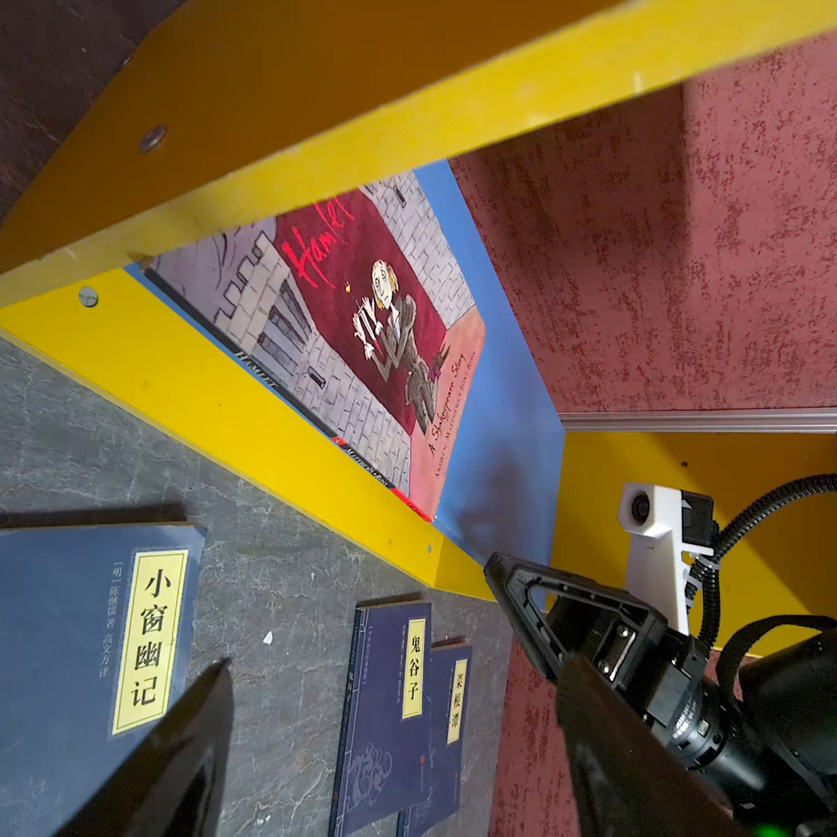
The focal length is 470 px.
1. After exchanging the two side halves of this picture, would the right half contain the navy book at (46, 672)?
yes
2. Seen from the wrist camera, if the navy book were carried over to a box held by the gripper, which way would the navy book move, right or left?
right
